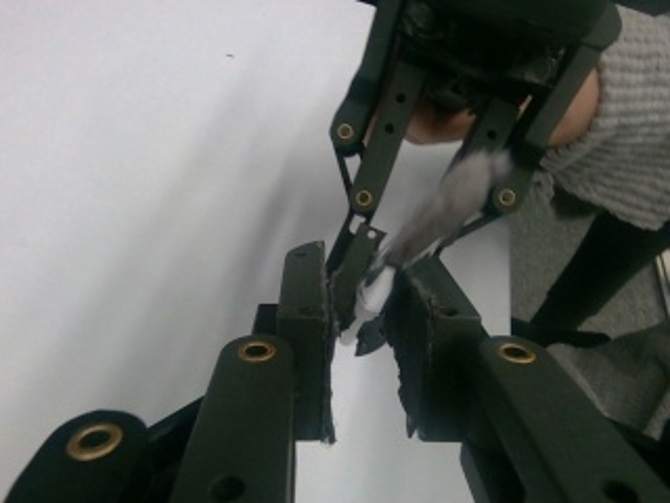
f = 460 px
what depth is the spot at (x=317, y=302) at 8.3 cm
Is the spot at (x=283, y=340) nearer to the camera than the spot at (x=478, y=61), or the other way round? the spot at (x=283, y=340)
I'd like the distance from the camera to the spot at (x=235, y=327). 23.3 cm
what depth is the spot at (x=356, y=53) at 39.9 cm
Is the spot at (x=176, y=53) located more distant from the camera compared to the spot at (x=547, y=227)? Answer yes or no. no
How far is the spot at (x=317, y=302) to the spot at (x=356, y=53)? 36.6 cm
